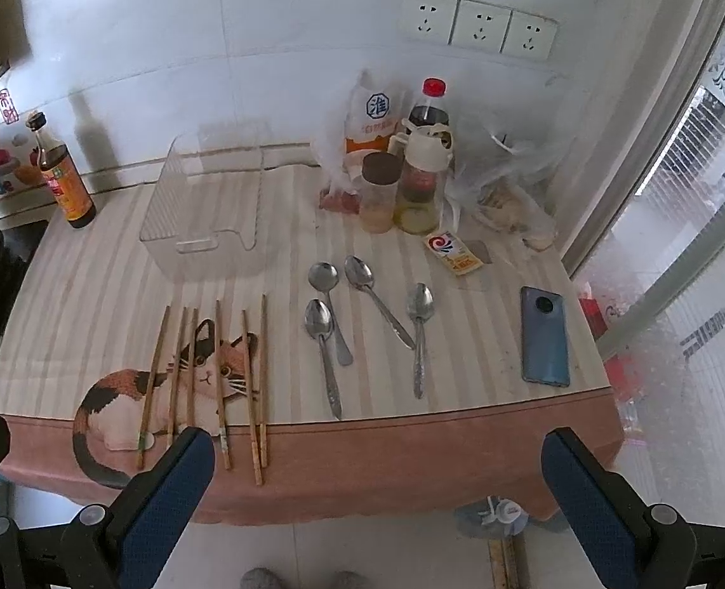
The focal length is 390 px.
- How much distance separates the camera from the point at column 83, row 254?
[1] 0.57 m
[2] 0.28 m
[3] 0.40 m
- [1]
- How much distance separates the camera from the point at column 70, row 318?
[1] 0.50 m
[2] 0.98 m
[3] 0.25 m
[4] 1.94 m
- [1]
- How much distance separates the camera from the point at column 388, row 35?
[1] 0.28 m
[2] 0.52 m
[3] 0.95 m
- [2]
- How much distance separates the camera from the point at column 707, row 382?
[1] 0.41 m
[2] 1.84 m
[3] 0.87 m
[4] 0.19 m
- [1]
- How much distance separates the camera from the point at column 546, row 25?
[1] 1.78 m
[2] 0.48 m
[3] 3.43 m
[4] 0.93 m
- [2]
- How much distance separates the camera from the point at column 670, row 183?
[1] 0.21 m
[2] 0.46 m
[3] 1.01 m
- [2]
